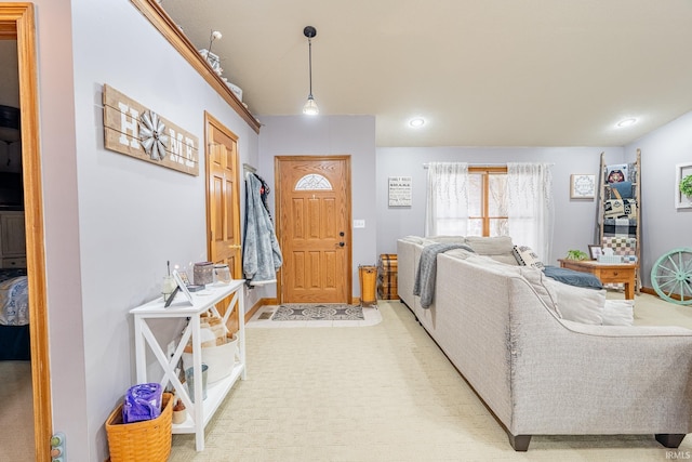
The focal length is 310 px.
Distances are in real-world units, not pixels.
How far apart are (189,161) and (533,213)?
509 cm

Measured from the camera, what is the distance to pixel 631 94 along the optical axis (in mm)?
3701

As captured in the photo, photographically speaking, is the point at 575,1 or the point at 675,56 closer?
the point at 575,1

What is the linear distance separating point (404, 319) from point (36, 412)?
300 centimetres

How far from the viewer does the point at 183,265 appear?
210 centimetres

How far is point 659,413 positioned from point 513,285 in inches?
35.7

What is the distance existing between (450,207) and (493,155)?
1136 millimetres

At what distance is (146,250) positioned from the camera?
5.55 feet

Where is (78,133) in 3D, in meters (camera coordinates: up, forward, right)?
(0.40, 1.26, -1.09)

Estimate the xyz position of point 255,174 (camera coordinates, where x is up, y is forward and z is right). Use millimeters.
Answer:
(682, 3756, -1095)

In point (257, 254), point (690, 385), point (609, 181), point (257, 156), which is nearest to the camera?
point (690, 385)

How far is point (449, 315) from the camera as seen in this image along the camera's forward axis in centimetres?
233

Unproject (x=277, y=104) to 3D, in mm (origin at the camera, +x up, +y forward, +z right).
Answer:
(1566, 3834, -850)

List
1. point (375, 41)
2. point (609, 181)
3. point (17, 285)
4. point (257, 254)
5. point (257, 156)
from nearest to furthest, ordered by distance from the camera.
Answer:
1. point (17, 285)
2. point (375, 41)
3. point (257, 254)
4. point (257, 156)
5. point (609, 181)

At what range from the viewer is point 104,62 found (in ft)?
4.60

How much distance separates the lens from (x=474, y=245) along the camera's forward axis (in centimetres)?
425

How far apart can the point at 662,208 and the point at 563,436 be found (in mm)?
4615

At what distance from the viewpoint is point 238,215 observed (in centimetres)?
328

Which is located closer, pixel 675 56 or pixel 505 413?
pixel 505 413

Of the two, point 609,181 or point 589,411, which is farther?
point 609,181

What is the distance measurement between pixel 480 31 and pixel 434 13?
1.70 ft

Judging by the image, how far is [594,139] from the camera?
4.83 metres

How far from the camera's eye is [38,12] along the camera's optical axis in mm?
1258
